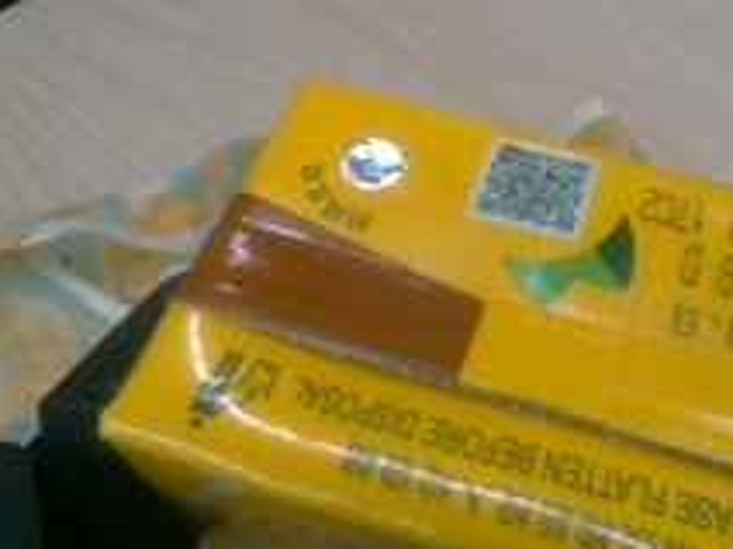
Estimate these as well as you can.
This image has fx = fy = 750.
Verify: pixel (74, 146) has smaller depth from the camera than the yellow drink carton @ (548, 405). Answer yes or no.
No.

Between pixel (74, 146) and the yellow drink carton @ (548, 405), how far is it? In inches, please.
Approximately 11.5 inches.

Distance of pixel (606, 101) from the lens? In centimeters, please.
It's about 29.5 centimeters away.

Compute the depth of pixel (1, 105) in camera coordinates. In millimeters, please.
Maybe 338 millimeters.

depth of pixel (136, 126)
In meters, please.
Maybe 0.321 meters.

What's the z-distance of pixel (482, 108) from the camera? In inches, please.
Around 11.9 inches.

